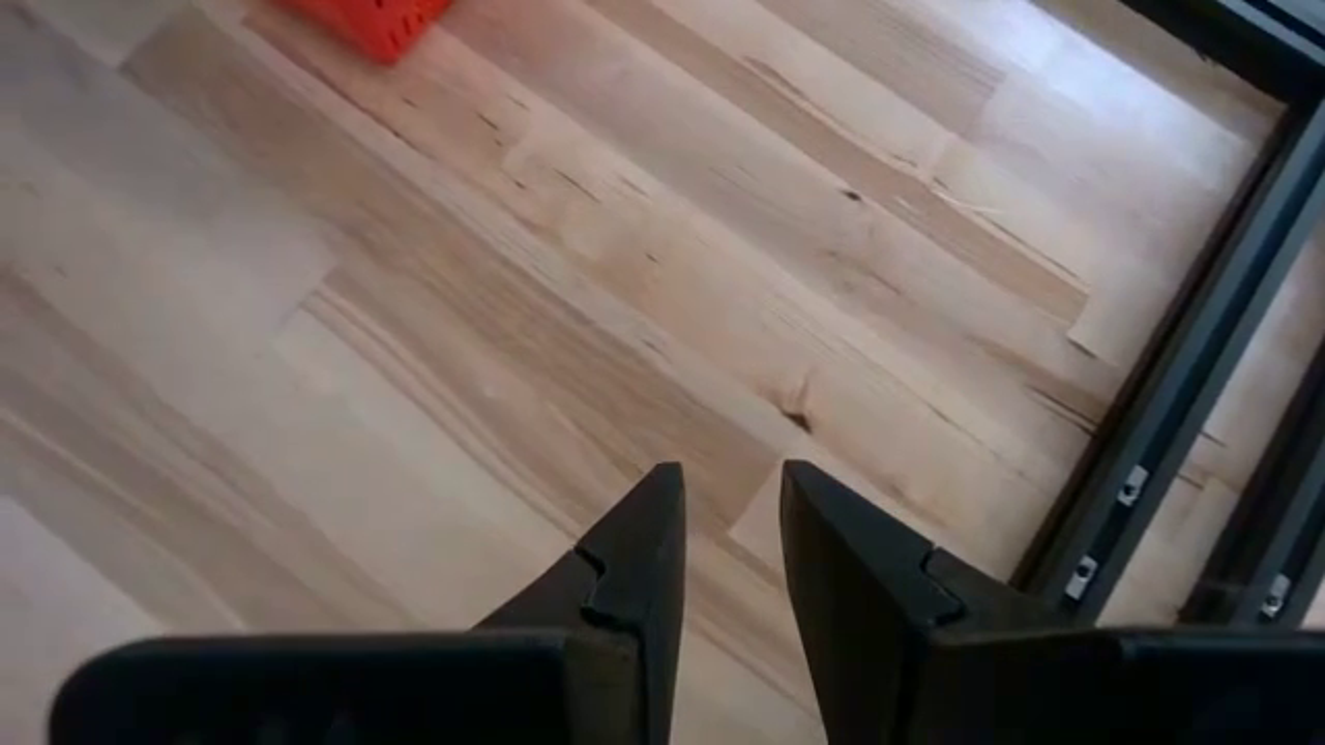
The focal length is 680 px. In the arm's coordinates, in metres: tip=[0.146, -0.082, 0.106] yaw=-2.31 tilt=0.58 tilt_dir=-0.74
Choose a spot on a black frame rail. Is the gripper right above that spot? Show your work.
Black frame rail: at (1257, 34)
Spot straight below the gripper: (707, 508)
Offset right in the image ≈ 0.221 m
Offset up in the image ≈ 0.188 m
Image right, in the arm's axes = (cos(yaw), sin(yaw)) = (cos(-2.31), sin(-2.31)) = (-0.674, -0.739)
Image up, in the arm's axes = (-sin(yaw), cos(yaw)) = (0.739, -0.674)
Move = offset right × image right + offset up × image up = 0.221 × (-0.674, -0.739) + 0.188 × (0.739, -0.674) = (-0.010, -0.290) m
Target = tip + move = (0.146, -0.082) + (-0.010, -0.290) = (0.136, -0.372) m
Distance to move = √((-0.010)² + (-0.290)²) = 0.290 m
Lined up (within 0.02 m)? 0.290 ≥ 0.02, so no
